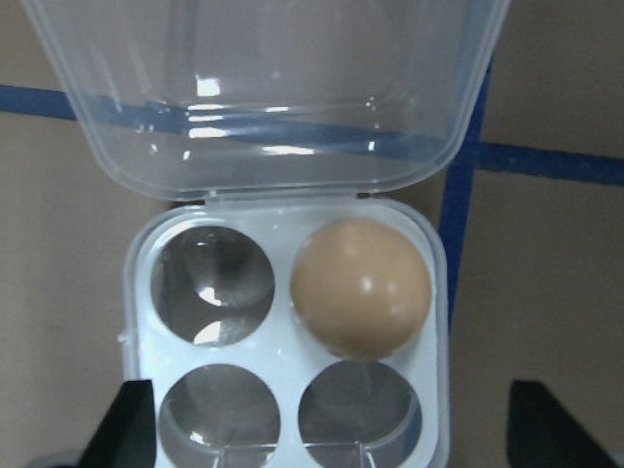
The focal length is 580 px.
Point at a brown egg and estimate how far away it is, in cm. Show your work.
Position in the image: (360, 285)
Endpoints: (318, 230), (404, 344)
Span in pixels = √((404 − 318)² + (344 − 230)²) = 143 px
Real span ≈ 4.0 cm
Distance = focal length × real span ÷ span in pixels = 580 × 4.0 ÷ 143 = 16.2 cm
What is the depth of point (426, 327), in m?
0.183
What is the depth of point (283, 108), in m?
0.210
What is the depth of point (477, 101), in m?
0.209
